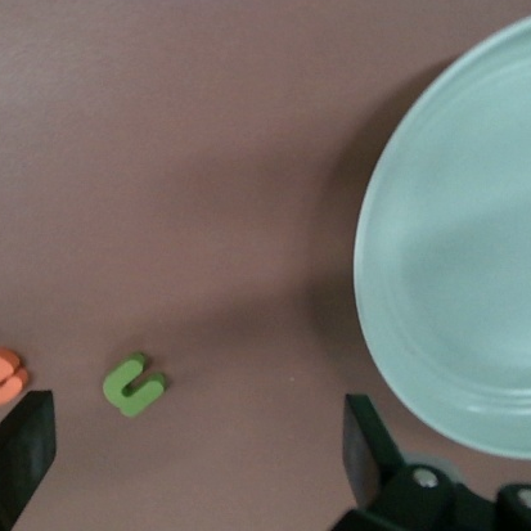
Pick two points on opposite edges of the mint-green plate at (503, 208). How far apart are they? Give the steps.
Physical span: about 18.5 cm
Edges: (499, 32), (499, 453)
Span in pixels = 453 - 32 = 421 px
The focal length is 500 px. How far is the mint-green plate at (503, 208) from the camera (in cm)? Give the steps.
Depth = focal length * physical span / span in pixels = 500 * 18.5 / 421 = 22.0 cm
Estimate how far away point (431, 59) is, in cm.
21.2
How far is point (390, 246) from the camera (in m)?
0.219
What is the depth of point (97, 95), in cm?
20.8
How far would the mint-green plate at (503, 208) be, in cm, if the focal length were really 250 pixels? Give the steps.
Depth = focal length * physical span / span in pixels = 250 * 18.5 / 421 = 11.0 cm
